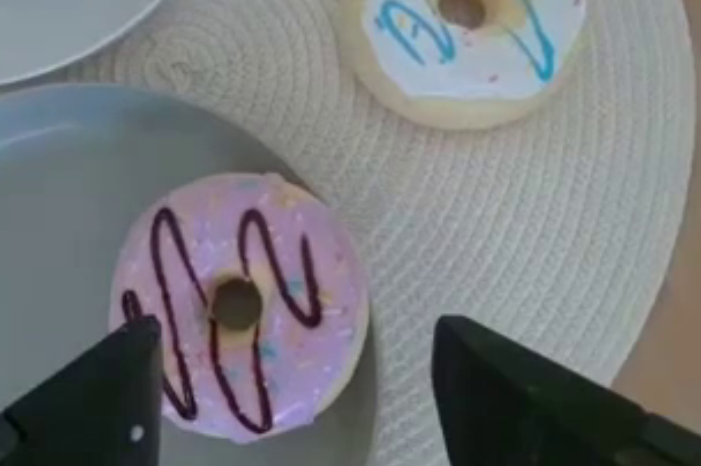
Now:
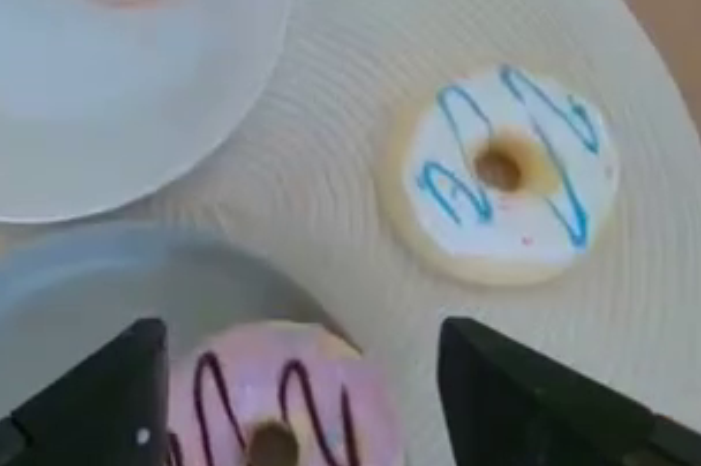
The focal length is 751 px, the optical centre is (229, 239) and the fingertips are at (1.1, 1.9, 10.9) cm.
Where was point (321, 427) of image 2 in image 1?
[282, 276]
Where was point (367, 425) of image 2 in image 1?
[329, 271]
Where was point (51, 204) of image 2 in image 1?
out of view
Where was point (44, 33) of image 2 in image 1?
out of view
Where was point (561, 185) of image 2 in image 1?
[527, 18]
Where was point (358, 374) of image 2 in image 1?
[318, 220]
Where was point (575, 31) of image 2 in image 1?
out of view
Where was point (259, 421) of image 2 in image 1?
[219, 275]
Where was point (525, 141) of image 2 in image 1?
out of view
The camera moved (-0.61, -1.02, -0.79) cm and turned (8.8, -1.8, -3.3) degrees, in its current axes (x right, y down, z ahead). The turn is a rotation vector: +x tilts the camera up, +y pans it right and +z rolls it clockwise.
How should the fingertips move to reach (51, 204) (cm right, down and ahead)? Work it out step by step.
In image 1: out of view, so can't triangulate
Depth ≈ 27.1 cm
Right of the camera = (x − centre x) × depth ÷ focal length = (51 − 229) × 27.1 ÷ 751 = -6.4 cm
Down from the camera = (y − centre y) × depth ÷ focal length = (204 − 239) × 27.1 ÷ 751 = -1.3 cm
Offset = (right, down, depth) − fingertips = (-6.4, -1.3, 27.1) − (1.1, 1.9, 10.9) = (-7.5, -3.2, 16.2) cm
Between the fingers? no
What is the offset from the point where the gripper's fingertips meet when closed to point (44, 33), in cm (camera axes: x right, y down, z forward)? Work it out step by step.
In image 1: out of view, so can't triangulate
Depth ≈ 30.7 cm
Right of the camera = (x − centre x) × depth ÷ focal length = (44 − 229) × 30.7 ÷ 751 = -7.6 cm
Down from the camera = (y − centre y) × depth ÷ focal length = (33 − 239) × 30.7 ÷ 751 = -8.4 cm
Offset = (right, down, depth) − fingertips = (-7.6, -8.4, 30.7) − (1.1, 1.9, 10.9) = (-8.7, -10.3, 19.8) cm
Between the fingers? no
